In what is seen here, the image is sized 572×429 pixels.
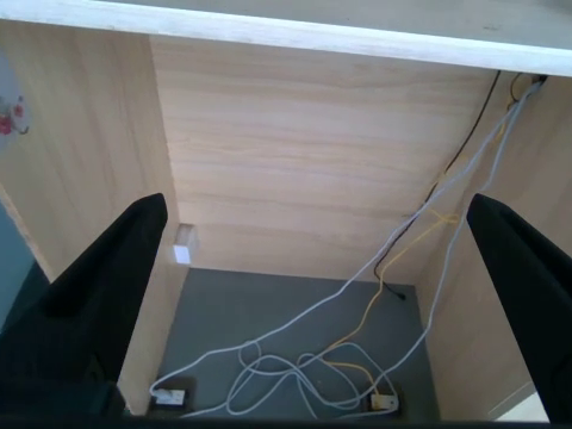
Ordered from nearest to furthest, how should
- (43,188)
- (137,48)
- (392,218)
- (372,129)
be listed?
1. (43,188)
2. (137,48)
3. (372,129)
4. (392,218)

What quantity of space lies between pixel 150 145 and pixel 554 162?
0.751 metres

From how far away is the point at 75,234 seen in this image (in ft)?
1.808

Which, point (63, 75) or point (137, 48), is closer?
point (63, 75)

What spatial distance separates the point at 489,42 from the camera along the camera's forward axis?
9.78 inches

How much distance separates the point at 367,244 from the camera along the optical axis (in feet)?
3.721

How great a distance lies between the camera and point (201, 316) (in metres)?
1.151

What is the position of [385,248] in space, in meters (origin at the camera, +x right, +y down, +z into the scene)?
(0.287, 0.100, 1.137)

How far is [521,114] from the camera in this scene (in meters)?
0.786

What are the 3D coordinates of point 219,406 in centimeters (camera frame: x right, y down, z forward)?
(-16.4, 48.7, 100.0)

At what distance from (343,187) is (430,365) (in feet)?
1.813

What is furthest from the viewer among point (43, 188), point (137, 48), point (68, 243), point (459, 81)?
point (459, 81)

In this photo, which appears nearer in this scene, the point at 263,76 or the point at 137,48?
the point at 137,48

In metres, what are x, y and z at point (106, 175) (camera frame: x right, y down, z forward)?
(-0.279, -0.059, 0.631)

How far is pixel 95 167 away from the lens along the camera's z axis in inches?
23.35

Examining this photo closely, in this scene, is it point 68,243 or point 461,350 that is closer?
point 68,243

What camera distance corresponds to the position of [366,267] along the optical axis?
1.197 metres

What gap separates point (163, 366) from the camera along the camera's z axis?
41.67 inches

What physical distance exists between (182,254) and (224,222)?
0.140 metres

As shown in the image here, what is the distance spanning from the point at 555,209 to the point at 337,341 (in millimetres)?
655

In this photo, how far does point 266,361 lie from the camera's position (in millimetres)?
1073

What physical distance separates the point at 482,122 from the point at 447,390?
0.653m

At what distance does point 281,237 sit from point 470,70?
24.34 inches
